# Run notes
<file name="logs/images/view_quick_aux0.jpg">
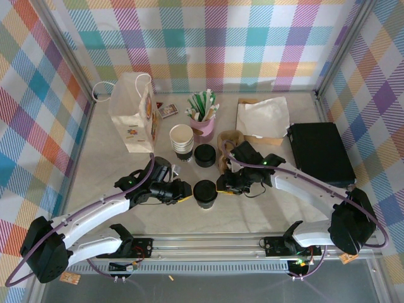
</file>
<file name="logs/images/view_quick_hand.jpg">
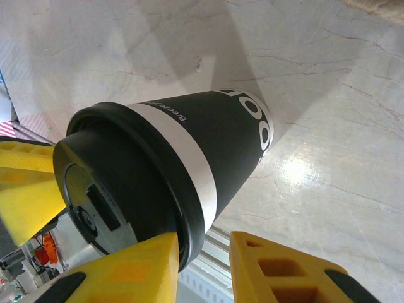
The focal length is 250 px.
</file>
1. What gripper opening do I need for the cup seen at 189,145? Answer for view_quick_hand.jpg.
roughly 0.078 metres
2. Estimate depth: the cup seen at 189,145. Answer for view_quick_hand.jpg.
roughly 0.104 metres
